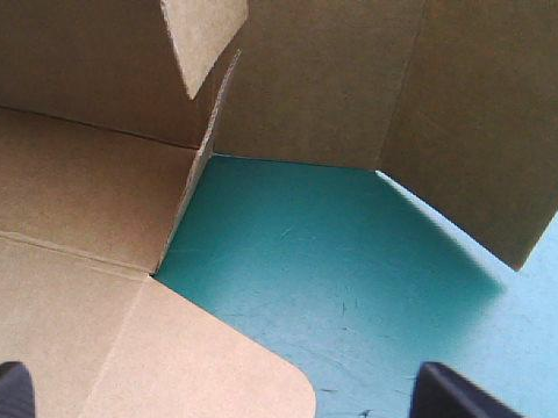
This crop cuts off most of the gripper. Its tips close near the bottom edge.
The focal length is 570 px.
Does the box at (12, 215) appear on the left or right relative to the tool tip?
Left.
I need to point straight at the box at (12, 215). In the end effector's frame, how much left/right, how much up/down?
Left 4.5 in; down 0.8 in.
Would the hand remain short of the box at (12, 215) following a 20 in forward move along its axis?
No.
